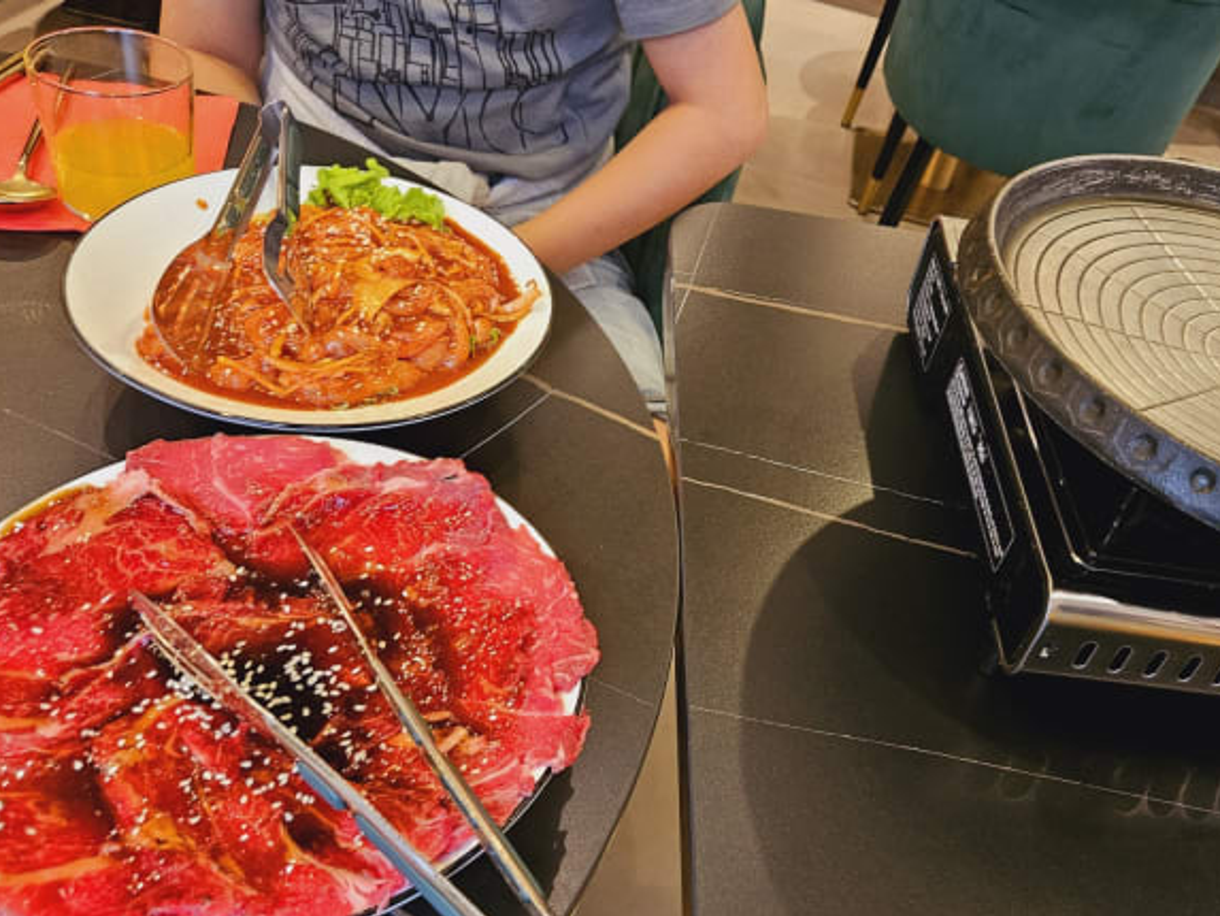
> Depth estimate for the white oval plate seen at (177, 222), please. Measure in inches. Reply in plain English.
The white oval plate seen at (177, 222) appears at a camera distance of 28.3 in.
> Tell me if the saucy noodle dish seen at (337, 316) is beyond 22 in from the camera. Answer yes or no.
Yes.
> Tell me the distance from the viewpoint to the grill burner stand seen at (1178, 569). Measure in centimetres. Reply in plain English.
The distance from the camera to the grill burner stand seen at (1178, 569) is 57.0 cm.
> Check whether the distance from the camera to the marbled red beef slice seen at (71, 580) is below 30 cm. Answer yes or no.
No.
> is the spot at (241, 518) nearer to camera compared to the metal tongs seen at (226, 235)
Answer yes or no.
Yes.
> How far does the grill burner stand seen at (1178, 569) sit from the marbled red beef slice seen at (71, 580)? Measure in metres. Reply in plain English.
A string stretched from the marbled red beef slice seen at (71, 580) to the grill burner stand seen at (1178, 569) would measure 0.481 m.
